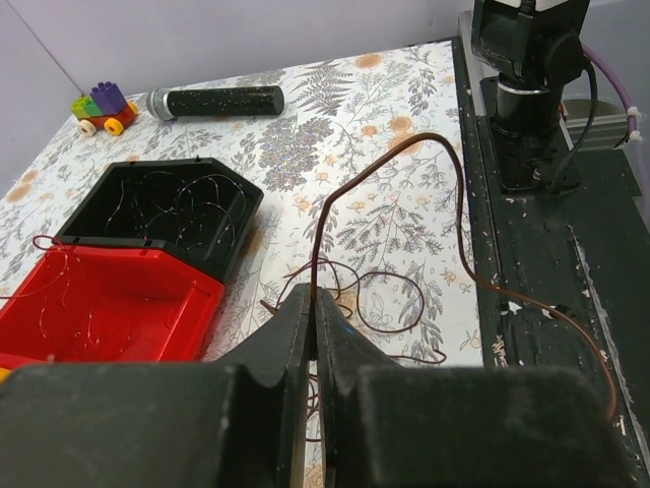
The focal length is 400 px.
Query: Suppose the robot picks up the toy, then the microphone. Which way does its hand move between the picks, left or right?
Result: Right.
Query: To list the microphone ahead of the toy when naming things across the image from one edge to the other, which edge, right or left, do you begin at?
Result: Right.
